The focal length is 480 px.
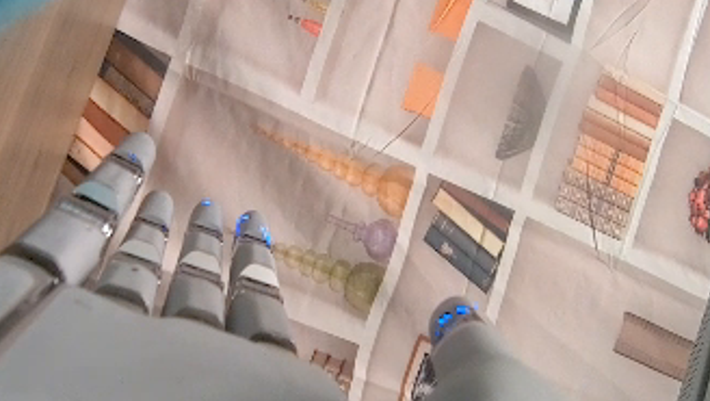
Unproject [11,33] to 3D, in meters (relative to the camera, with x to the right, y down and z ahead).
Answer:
(-0.206, -0.093, 0.258)

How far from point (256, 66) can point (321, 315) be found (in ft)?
0.90

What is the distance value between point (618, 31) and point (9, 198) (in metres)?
0.71

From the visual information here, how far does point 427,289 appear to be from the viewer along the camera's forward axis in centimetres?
60.1

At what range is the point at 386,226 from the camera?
58.3 cm

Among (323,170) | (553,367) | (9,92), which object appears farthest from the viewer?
(553,367)

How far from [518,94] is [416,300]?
0.26 m

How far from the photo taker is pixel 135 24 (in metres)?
0.49

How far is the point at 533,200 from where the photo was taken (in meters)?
0.65

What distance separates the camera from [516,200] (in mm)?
639

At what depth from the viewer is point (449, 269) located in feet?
2.00

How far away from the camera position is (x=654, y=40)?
69.7cm

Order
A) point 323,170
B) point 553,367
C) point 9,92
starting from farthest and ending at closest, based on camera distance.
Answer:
point 553,367 → point 323,170 → point 9,92

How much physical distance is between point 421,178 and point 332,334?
199 mm

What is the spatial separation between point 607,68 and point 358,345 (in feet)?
1.46

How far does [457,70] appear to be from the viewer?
61.2cm

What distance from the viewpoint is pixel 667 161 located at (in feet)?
2.33

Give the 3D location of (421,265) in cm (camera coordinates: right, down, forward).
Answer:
(7.2, 7.1, 59.8)

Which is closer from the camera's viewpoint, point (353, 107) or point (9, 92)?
point (9, 92)

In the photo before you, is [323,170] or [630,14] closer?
[323,170]

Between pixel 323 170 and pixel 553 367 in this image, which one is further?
pixel 553 367

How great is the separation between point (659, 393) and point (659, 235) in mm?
188

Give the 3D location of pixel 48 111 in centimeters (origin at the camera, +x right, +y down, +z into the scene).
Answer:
(-25.4, -6.8, 36.1)
